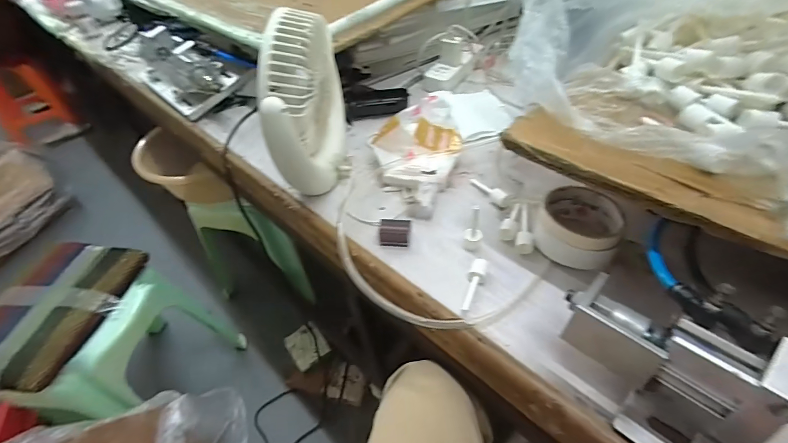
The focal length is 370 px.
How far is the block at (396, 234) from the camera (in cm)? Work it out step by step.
Edges: (378, 233), (410, 233)
Actual size ≈ 3.8 cm
Size in pixels = 410 - 378 = 32 px
Distance = focal length × actual size / size in pixels = 370 × 3.8 / 32 = 43.9 cm
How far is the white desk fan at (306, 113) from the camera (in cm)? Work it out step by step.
Edges: (287, 7), (311, 196)
Actual size ≈ 24.7 cm
Size in pixels = √((311 - 287)² + (196 - 7)²) = 191 px
Distance = focal length × actual size / size in pixels = 370 × 24.7 / 191 = 47.8 cm
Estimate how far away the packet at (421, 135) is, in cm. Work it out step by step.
Edges: (429, 94), (429, 182)
Actual size ≈ 12.5 cm
Size in pixels = 182 - 94 = 88 px
Distance = focal length × actual size / size in pixels = 370 × 12.5 / 88 = 52.6 cm
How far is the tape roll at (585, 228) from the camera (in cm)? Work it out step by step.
Edges: (532, 228), (625, 227)
Actual size ≈ 10.1 cm
Size in pixels = √((625 - 532)² + (228 - 227)²) = 93 px
Distance = focal length × actual size / size in pixels = 370 × 10.1 / 93 = 40.2 cm
